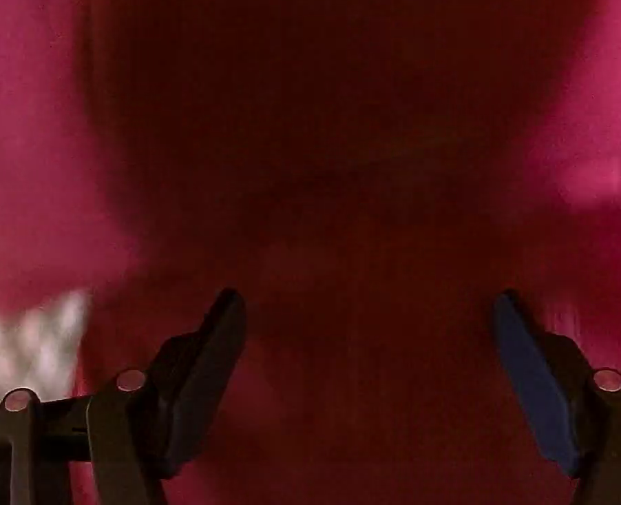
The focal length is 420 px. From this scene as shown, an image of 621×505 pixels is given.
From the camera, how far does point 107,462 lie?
61 mm

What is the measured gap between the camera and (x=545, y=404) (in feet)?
0.259

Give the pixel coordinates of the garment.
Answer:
(369, 87)

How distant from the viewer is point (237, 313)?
0.402 ft

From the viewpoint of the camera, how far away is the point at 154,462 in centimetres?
6.9

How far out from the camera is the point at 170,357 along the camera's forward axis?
0.093 meters

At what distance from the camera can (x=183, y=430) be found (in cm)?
8.0

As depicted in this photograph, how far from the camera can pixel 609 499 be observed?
0.045 metres
